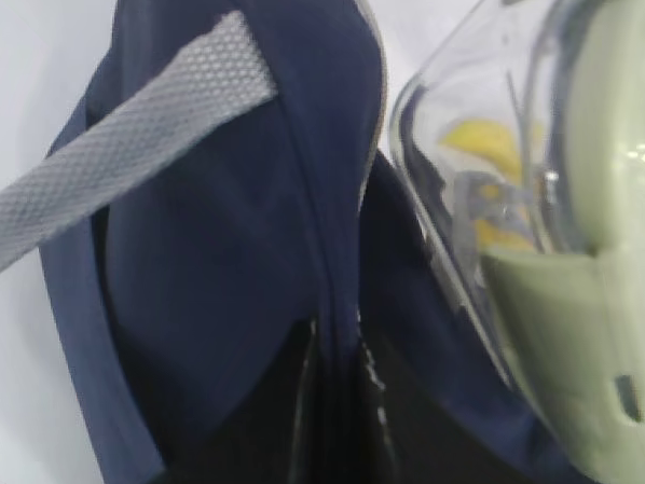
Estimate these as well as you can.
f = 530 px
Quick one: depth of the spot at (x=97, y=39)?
That's 316 mm.
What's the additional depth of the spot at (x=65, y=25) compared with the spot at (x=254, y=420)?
229 mm more distance.
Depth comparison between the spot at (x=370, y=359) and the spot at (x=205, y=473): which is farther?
The spot at (x=370, y=359) is more distant.
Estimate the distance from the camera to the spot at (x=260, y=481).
Its depth is about 64 mm.
